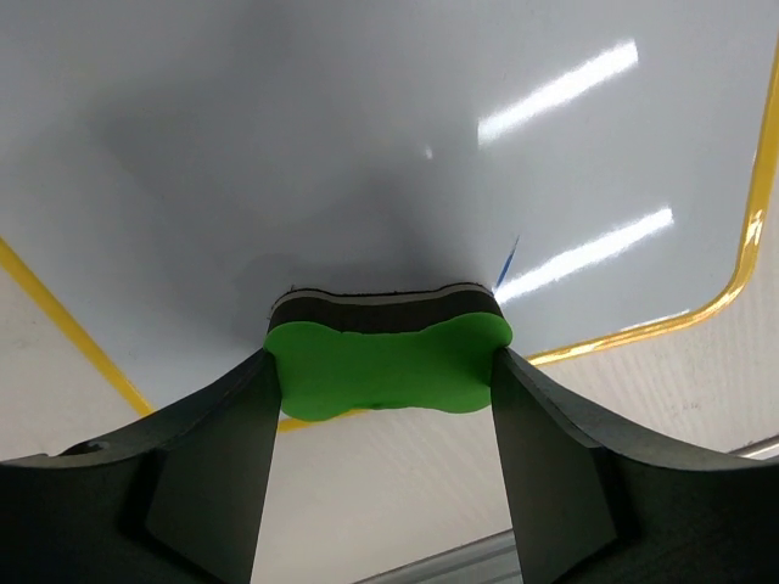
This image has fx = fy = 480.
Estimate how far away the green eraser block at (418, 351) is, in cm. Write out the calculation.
Physical size ≈ 6.4 cm
Edges: (276, 357), (498, 348)
Size in the image = √((498 - 276)² + (357 - 348)²) = 222 px
Distance = focal length × physical size / size in the image = 480 × 6.4 / 222 = 13.8 cm
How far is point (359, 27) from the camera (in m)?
0.104
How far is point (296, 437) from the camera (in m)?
0.183
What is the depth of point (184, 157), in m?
0.118
